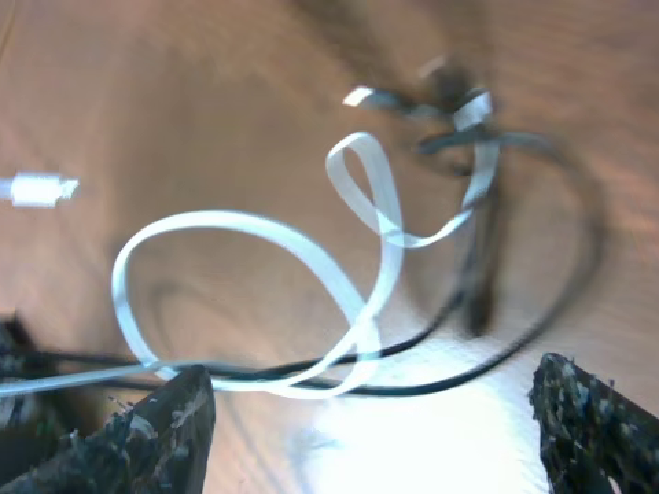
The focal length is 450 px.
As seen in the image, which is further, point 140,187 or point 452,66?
point 140,187

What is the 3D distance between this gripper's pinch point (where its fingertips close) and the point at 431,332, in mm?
184

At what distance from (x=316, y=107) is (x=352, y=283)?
14.1 cm

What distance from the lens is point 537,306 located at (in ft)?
0.772

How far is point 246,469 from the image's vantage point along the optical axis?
1.117ft

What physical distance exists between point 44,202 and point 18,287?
0.116 meters

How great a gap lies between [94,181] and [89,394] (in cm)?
23.3

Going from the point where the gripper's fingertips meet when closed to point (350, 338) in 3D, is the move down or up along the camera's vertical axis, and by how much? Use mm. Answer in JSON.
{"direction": "down", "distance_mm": 27}

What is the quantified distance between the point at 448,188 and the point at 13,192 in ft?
2.105

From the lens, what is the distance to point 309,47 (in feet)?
1.179

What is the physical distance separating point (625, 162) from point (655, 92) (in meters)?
0.038

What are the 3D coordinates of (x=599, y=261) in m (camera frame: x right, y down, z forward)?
(0.140, 0.007, 0.220)

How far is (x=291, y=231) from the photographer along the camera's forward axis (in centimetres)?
34.5

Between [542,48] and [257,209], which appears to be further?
[257,209]

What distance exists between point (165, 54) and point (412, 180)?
0.334 m

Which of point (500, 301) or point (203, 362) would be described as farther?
point (203, 362)

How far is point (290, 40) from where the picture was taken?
37.3cm

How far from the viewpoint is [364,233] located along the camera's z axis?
306 mm

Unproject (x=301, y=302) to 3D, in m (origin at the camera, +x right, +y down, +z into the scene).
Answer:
(-0.020, 0.041, 0.331)

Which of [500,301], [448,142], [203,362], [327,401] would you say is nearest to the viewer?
[500,301]

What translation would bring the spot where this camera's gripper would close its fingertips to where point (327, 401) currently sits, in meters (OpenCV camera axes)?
(-0.008, 0.071, 0.212)

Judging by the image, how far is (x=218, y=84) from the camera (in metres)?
0.420

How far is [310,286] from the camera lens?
0.327 m

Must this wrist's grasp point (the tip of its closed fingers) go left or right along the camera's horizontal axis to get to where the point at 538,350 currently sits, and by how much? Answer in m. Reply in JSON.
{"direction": "right", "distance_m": 0.106}

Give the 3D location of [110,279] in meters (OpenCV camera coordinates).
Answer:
(-0.227, 0.034, 0.481)

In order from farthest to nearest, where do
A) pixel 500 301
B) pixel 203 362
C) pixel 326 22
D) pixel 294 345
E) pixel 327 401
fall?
1. pixel 203 362
2. pixel 326 22
3. pixel 294 345
4. pixel 327 401
5. pixel 500 301

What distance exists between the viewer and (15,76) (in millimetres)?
703
